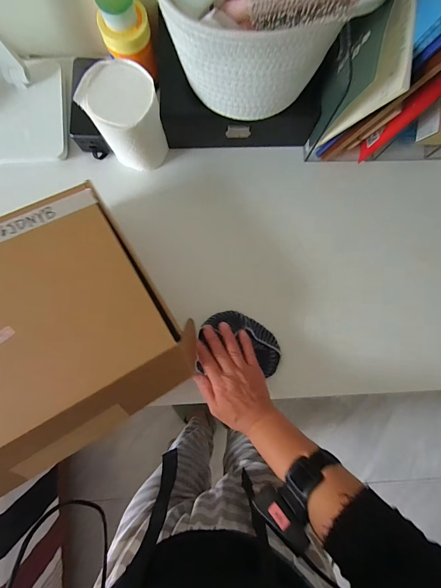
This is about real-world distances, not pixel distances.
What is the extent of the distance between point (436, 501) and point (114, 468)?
133.3cm

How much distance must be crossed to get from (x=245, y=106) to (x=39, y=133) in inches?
13.66

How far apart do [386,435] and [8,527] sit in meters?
1.38

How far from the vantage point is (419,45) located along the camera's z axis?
0.31 metres

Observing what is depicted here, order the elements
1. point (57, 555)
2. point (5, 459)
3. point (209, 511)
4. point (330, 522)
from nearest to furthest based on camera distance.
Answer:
point (330, 522) < point (5, 459) < point (209, 511) < point (57, 555)

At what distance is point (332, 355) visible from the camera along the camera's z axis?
0.51 m

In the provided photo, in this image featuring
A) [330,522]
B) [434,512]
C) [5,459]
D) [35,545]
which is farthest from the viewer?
[434,512]

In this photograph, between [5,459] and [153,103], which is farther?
[153,103]

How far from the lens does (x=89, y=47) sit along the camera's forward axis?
0.52 meters

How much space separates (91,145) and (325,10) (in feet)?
1.25

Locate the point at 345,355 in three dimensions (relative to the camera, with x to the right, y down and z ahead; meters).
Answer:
(0.209, 0.103, 0.511)

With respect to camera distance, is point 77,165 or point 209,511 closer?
point 209,511

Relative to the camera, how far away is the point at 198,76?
378 millimetres

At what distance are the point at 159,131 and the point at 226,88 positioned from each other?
126 mm

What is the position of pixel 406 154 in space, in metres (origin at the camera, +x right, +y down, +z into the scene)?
(0.325, -0.244, 0.536)

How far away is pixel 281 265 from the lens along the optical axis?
528 millimetres

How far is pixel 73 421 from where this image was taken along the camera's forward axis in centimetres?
36.9

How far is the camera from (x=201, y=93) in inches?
16.16

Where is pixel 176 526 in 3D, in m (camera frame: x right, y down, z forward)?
(-0.063, 0.331, 0.437)

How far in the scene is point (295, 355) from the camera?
0.51m

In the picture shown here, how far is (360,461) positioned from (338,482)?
1.19 meters

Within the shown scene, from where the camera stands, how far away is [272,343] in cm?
49.7
